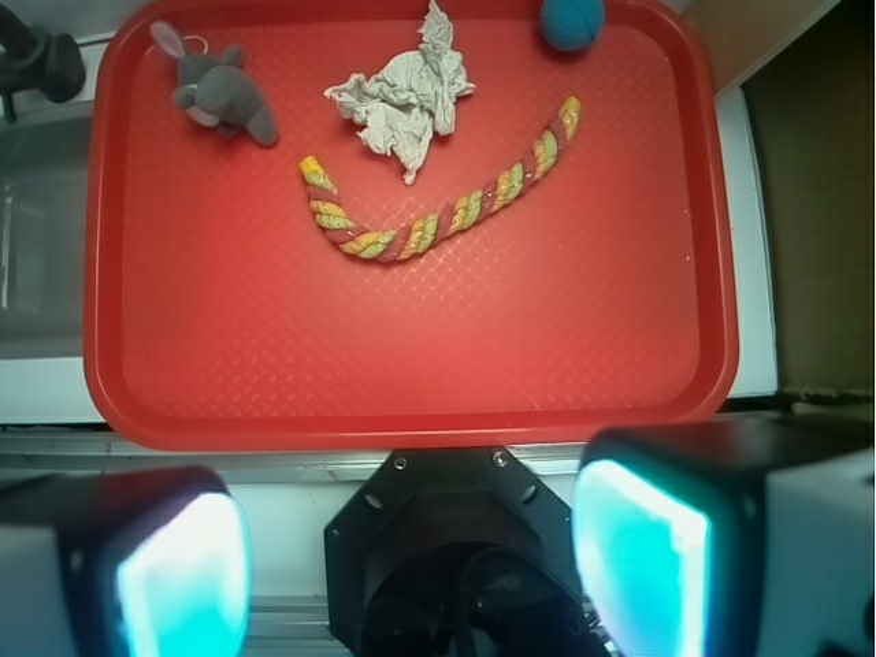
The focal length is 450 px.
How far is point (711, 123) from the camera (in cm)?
28.3
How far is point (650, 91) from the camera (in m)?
0.292
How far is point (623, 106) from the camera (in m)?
0.291
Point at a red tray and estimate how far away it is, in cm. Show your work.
Location: (412, 371)
Endpoints: (88, 225), (728, 225)
Size in the image = 728 - 88 = 640 px
True size ≈ 40.5 cm
Depth = focal length * true size / size in the image = 450 * 40.5 / 640 = 28.5 cm
